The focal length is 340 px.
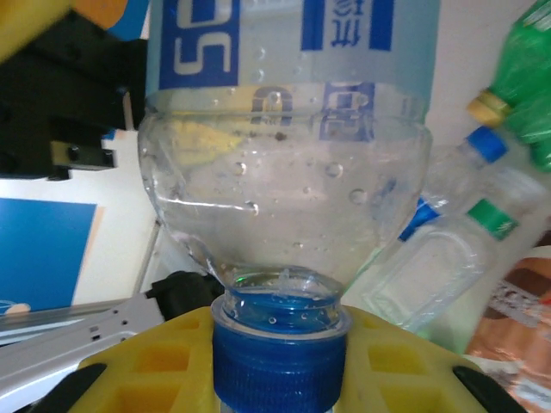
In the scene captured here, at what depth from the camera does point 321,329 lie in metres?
0.076

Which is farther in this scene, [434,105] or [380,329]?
[434,105]

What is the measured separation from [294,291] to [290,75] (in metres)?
0.047

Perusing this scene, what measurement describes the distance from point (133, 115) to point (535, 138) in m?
0.267

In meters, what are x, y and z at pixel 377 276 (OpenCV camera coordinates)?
(0.092, 0.062, 0.301)

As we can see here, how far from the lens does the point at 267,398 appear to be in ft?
0.232

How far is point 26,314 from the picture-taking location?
0.613 meters

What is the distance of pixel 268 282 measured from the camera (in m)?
0.077

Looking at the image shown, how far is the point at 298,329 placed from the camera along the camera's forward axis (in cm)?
7.5

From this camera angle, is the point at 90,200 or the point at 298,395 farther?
the point at 90,200

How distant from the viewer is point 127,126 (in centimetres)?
16.2

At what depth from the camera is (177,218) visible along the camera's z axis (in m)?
0.080

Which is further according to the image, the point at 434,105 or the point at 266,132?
the point at 434,105

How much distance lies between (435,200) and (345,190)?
246 mm

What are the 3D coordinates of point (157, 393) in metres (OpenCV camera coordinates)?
(-0.020, 0.031, 0.056)

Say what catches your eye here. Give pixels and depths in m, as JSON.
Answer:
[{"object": "blue cap", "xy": [282, 348], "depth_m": 0.071}]

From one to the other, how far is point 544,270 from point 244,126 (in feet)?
0.850

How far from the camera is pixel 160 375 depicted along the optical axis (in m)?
0.061
